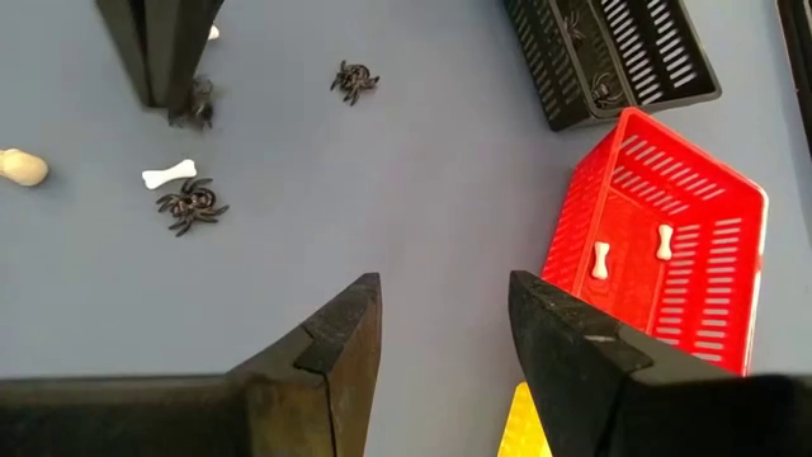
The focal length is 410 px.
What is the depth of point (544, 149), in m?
0.29
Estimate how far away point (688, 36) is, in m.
0.28
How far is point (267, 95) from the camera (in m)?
0.24
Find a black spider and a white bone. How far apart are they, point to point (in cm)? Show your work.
Black spider: at (353, 81), depth ≈ 25.7 cm
White bone: at (156, 177), depth ≈ 21.2 cm
Difference across the image ≈ 11.6 cm
Depth difference = 25.7 - 21.2 = 4.5 cm
Straight-line distance = sqrt(difference across the image^2 + depth difference^2) = sqrt(11.6^2 + 4.5^2) = 12.4 cm
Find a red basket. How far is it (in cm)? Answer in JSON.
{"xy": [650, 183], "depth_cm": 28.1}
